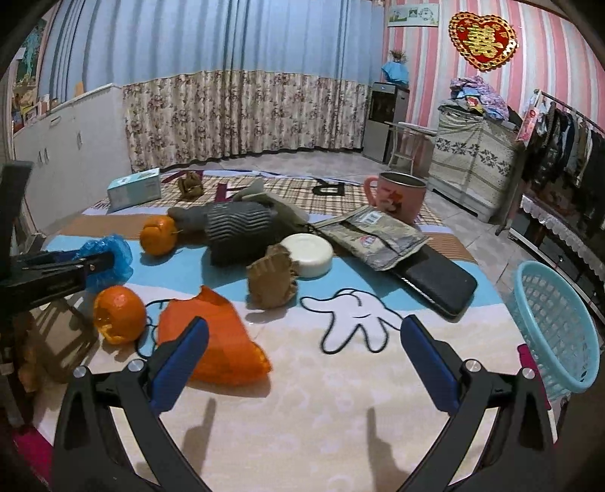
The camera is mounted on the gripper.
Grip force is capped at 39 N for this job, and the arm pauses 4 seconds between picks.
How much distance separates the camera from point x=304, y=323, in inches? A rough figure will do. Just the number.
=> 7
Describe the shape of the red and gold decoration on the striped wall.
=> A heart shape
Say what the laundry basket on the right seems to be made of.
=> The laundry basket seems to be made of plastic.
Tell me if point x=340, y=59 is farther away than the crumpled brown paper @ x=274, y=280. Write 1 for yes and 0 for no.
=> 1
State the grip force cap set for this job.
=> The grip force is capped at 39 N.
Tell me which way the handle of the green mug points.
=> The mug is pink; its handle points left.
